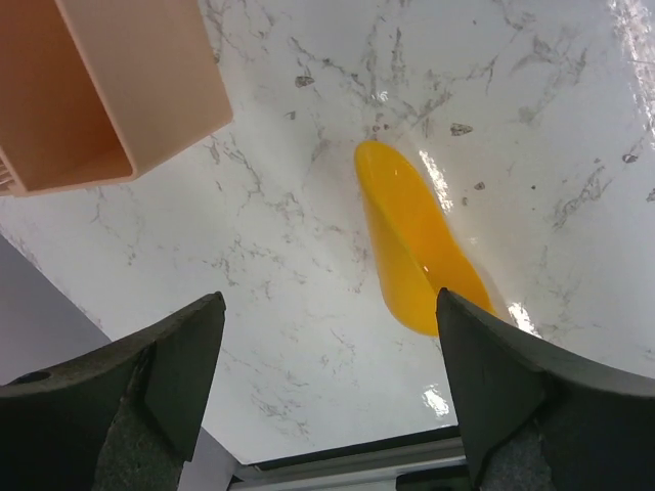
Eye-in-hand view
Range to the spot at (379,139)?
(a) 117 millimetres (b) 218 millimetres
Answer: b
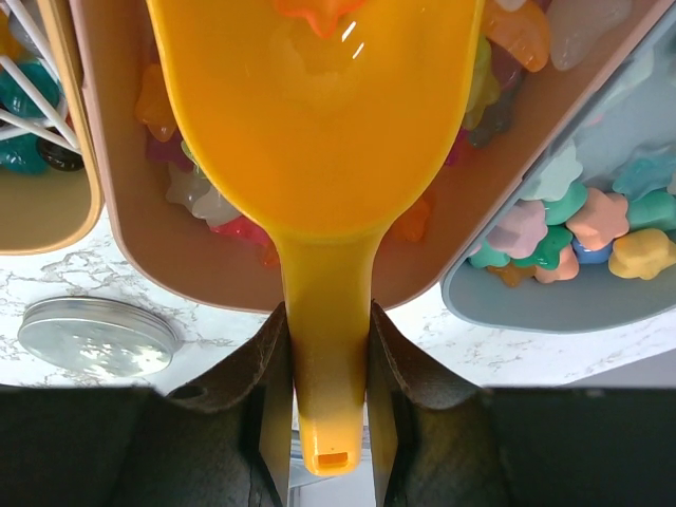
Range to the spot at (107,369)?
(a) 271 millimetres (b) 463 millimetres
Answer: a
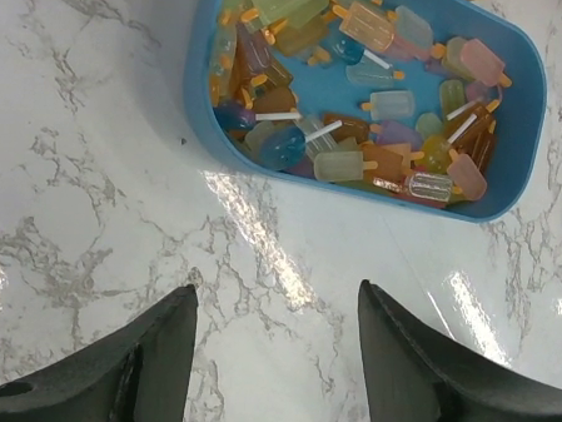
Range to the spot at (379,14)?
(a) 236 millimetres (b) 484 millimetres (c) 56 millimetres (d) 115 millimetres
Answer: a
